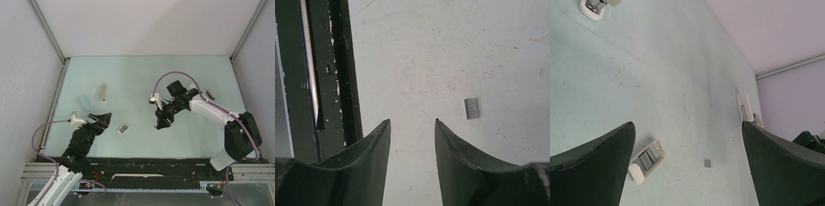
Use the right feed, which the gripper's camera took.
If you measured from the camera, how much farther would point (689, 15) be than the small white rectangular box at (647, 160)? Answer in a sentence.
Compared with the small white rectangular box at (647, 160), point (689, 15) is farther from the lens by 0.246 m.

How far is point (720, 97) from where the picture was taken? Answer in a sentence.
Point (720, 97) lies at roughly 0.544 m from the camera.

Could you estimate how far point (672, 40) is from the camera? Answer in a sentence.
Point (672, 40) appears at a camera distance of 0.411 m.

